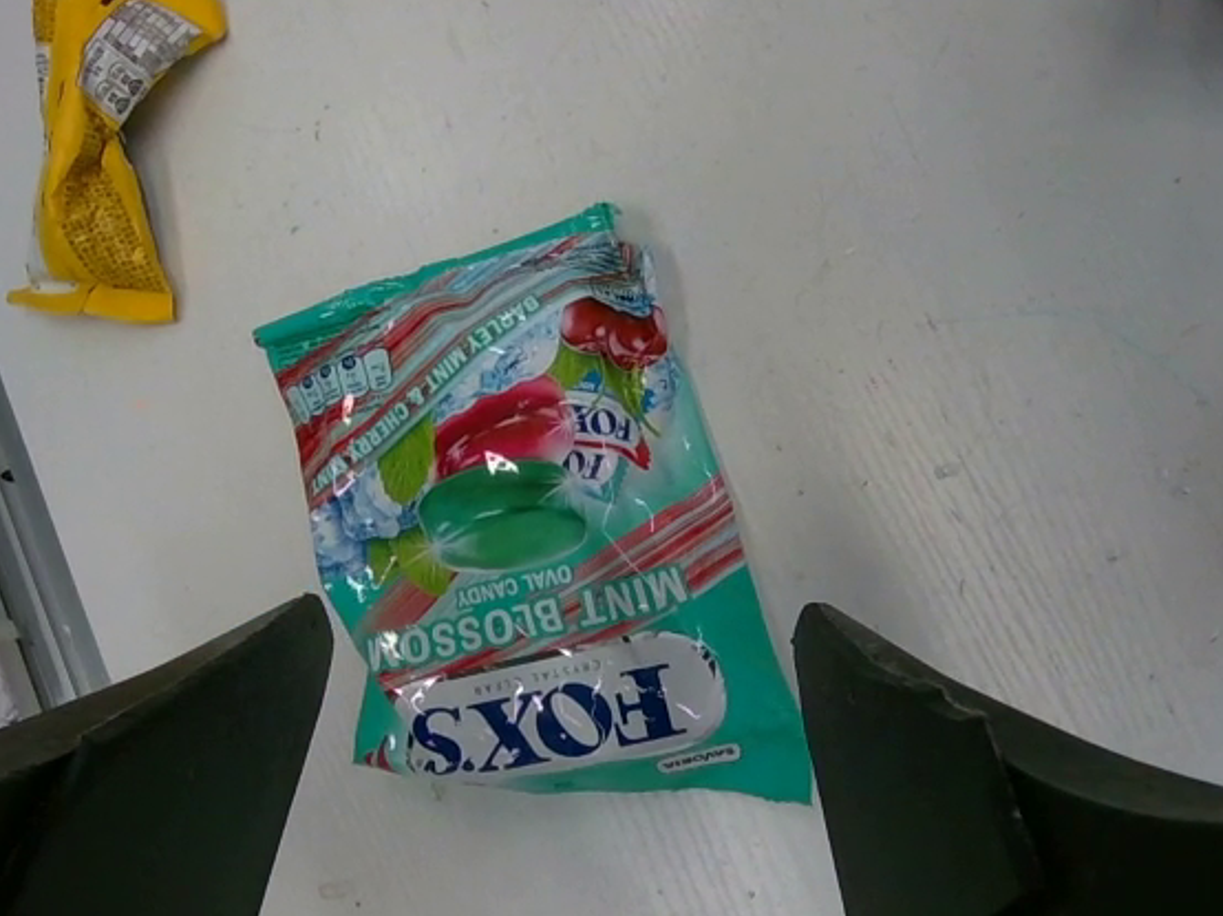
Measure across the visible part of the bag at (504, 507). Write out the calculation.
Actual size: about 15.9 cm
Edge pixels: (429, 268), (594, 788)
Size in the image = sqrt((594 - 429)^2 + (788 - 268)^2) = 546 px
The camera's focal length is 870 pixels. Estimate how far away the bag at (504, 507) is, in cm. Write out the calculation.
Distance = focal length * actual size / size in the image = 870 * 15.9 / 546 = 25.3 cm
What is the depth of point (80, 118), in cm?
27.3
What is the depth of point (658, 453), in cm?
23.8
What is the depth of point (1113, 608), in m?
0.223
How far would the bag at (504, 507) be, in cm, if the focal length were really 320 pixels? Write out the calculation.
Distance = focal length * actual size / size in the image = 320 * 15.9 / 546 = 9.3 cm
